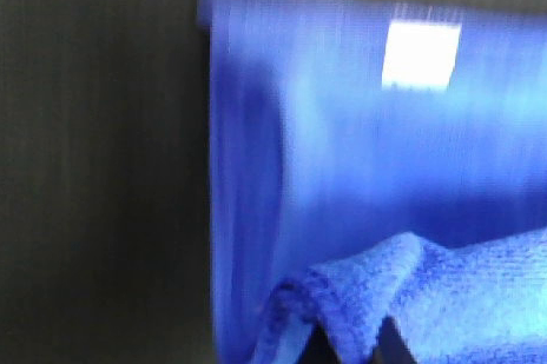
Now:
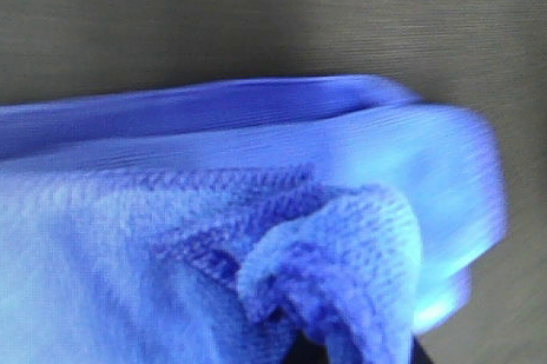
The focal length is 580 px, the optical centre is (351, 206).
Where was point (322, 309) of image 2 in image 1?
moved
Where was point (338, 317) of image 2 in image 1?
moved
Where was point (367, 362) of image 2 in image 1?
moved
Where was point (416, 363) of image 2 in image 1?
on the gripper
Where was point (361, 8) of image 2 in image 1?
out of view
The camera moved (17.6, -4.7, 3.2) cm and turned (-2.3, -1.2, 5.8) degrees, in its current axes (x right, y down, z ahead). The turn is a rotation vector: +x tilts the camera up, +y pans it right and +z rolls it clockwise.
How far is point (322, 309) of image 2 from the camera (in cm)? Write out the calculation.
In image 1: it moved, so can't triangulate
Estimated depth ≈ 9.5 cm
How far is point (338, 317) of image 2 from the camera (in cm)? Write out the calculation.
In image 1: it moved, so can't triangulate
Estimated depth ≈ 9.3 cm
